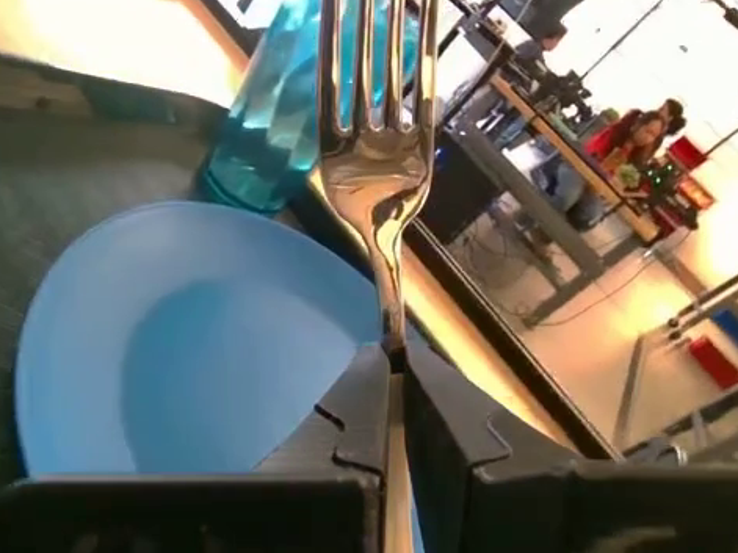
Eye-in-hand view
Input: What's the distance to the tines located at (364,122) from the camera position? Answer in a sentence.
Output: In camera coordinates, the tines located at (364,122) has a depth of 11.1 cm.
Input: What's the distance to the fork located at (376,157) from the camera position? Answer in a sentence.
Output: In camera coordinates, the fork located at (376,157) has a depth of 11.1 cm.
Input: What's the distance to the point at (549,173) from the camera position? Answer in a sentence.
Output: In camera coordinates, the point at (549,173) has a depth of 346.6 cm.
Input: What's the distance to the point at (329,364) from the camera position? Answer in a sentence.
Output: In camera coordinates, the point at (329,364) has a depth of 29.1 cm.
Input: What's the distance to the point at (690,431) from the camera position? Answer in a sentence.
Output: In camera coordinates, the point at (690,431) has a depth of 350.8 cm.
Input: What's the distance to the point at (652,384) from the camera position? Answer in a sentence.
Output: In camera coordinates, the point at (652,384) has a depth of 394.0 cm.
Input: distance from camera to the point at (441,383)? Answer in a sentence.
Output: In camera coordinates, the point at (441,383) has a depth of 8.5 cm.
